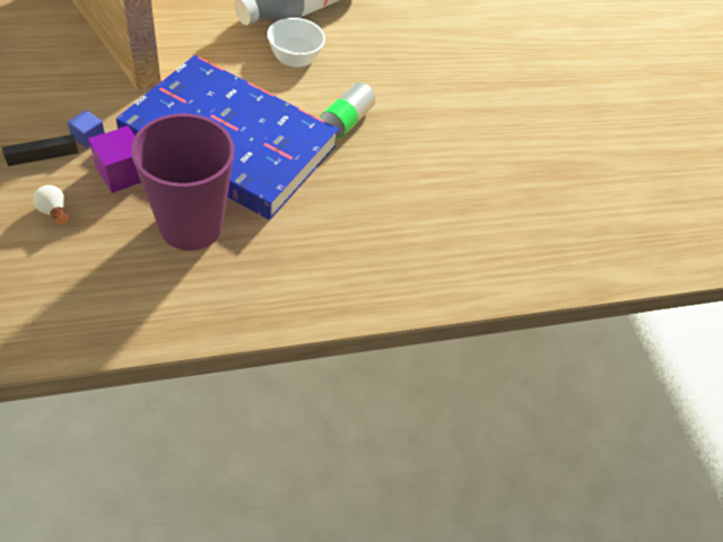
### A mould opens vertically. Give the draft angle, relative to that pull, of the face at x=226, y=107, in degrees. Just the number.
90

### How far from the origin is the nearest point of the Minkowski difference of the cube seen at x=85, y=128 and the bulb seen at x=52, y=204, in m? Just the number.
0.067

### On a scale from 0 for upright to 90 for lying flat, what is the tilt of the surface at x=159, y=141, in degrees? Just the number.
7

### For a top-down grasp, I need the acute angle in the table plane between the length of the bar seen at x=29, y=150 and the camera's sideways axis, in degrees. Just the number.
23

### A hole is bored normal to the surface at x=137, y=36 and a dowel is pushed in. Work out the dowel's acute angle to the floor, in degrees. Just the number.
0

